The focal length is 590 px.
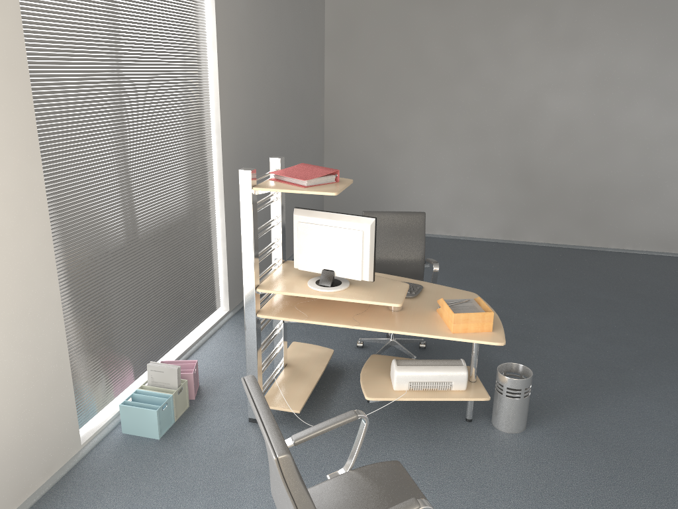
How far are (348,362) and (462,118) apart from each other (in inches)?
158

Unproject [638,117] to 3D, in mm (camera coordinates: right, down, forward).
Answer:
(3423, -1562, 6708)

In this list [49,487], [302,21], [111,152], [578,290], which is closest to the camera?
[49,487]

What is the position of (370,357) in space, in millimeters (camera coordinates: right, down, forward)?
(207, 678, 3868)

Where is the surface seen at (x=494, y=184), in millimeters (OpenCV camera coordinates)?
(1934, -870, 7316)

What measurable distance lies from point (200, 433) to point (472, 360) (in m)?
1.69

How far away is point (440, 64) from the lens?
7.06 metres

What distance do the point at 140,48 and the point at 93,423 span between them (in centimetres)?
231

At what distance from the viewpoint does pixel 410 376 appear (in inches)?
134

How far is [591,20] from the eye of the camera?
21.4 ft

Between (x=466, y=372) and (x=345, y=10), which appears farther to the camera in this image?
(x=345, y=10)

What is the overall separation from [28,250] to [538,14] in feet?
19.7

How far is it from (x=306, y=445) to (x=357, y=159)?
486 centimetres

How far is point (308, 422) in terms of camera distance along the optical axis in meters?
3.64

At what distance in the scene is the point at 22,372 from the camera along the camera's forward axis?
2822 millimetres

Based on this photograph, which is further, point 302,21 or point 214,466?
point 302,21

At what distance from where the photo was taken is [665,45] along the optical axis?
6434mm

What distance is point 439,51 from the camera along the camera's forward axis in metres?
7.02

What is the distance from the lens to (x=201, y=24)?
4376 millimetres

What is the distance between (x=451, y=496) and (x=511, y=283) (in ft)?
11.1

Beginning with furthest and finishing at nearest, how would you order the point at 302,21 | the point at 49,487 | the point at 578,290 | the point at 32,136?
1. the point at 302,21
2. the point at 578,290
3. the point at 49,487
4. the point at 32,136

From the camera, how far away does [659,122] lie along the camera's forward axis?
6670 mm

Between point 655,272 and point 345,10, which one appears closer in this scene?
point 655,272
